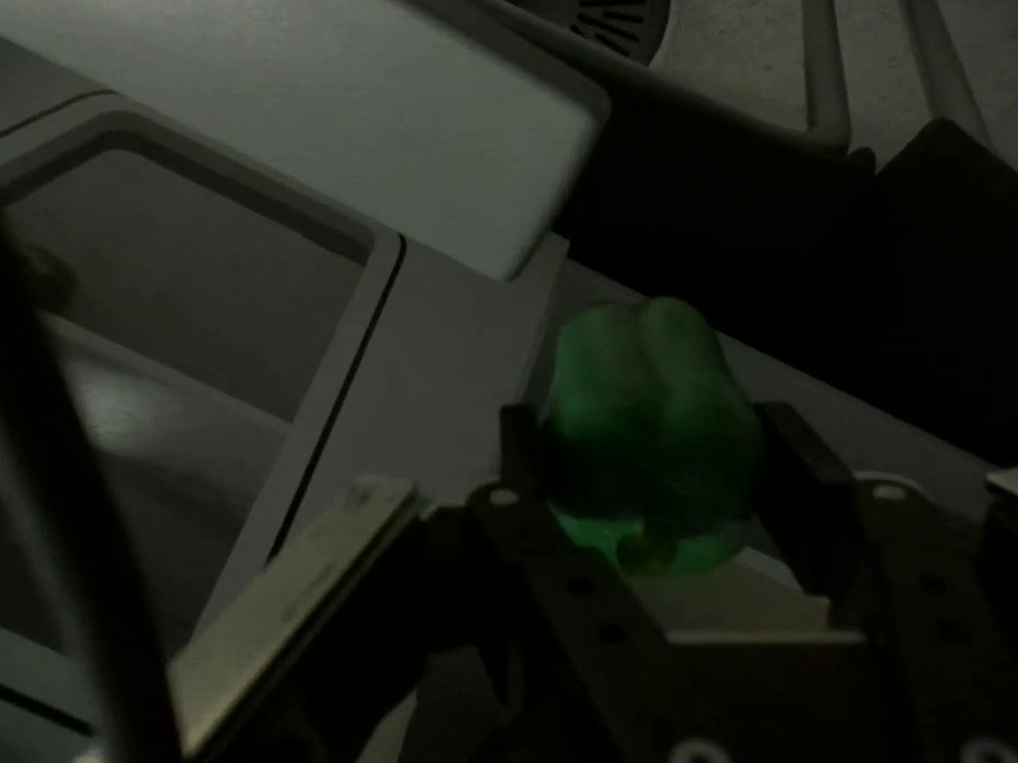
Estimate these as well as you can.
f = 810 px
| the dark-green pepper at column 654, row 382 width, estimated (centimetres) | 4.3 |
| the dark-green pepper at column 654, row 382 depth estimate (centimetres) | 15.9 |
